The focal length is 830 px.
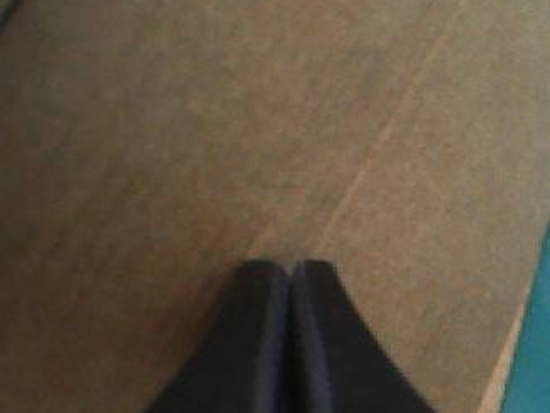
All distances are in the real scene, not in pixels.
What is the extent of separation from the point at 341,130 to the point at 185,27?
0.041 metres

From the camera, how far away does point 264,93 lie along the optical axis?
10.6 centimetres

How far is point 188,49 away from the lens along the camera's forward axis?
0.300ft

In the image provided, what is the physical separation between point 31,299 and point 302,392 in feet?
0.102

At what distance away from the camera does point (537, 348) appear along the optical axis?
223 mm

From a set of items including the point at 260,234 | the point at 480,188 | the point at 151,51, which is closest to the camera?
the point at 151,51

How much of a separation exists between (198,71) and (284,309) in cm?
3.2

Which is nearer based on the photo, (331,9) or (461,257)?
(331,9)

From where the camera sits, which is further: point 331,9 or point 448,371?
point 448,371

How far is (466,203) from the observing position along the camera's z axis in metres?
0.175

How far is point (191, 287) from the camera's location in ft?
0.365

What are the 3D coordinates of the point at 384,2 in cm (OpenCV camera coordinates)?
(1.6, -3.0, 11.9)

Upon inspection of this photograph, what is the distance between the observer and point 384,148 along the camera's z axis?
137 mm

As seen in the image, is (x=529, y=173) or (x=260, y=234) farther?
(x=529, y=173)

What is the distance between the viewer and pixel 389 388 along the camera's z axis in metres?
0.088

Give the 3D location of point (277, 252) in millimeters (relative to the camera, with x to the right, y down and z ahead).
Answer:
(0, 7, 124)

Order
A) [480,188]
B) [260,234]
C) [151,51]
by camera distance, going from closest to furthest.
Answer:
[151,51] < [260,234] < [480,188]

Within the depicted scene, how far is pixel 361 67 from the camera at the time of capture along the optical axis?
121mm

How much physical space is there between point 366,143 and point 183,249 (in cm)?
3.9

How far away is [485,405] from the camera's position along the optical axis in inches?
8.93

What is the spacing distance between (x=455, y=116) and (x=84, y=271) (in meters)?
0.085

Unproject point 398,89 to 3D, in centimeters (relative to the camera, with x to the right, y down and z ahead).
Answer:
(2.0, -1.9, 13.3)

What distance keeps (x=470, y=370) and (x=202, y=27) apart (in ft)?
0.493
